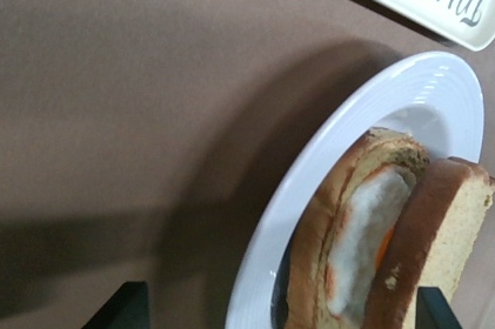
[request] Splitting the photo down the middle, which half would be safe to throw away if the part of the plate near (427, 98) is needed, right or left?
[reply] Left.
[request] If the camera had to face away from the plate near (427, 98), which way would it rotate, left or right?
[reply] Left.
